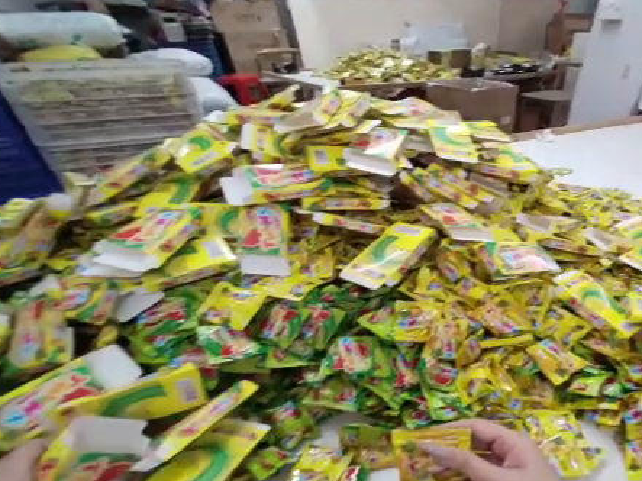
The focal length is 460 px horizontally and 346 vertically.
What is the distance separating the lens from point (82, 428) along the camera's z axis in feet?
1.19

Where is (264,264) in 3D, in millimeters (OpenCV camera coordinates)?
(-58, 39, 545)

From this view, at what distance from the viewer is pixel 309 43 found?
429.9cm

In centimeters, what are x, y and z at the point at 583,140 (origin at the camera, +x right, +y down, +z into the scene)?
(84.3, -42.4, 138.0)

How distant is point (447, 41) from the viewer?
403.8 cm

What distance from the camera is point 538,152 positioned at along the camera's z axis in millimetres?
1349

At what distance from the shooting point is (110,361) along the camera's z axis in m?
0.48

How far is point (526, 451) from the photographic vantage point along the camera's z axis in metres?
0.30

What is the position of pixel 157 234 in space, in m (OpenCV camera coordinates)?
(-0.158, -0.004, 0.517)

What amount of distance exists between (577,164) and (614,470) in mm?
1167

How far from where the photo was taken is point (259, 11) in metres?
4.27

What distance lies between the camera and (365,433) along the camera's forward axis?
44.1cm

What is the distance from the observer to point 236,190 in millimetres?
558
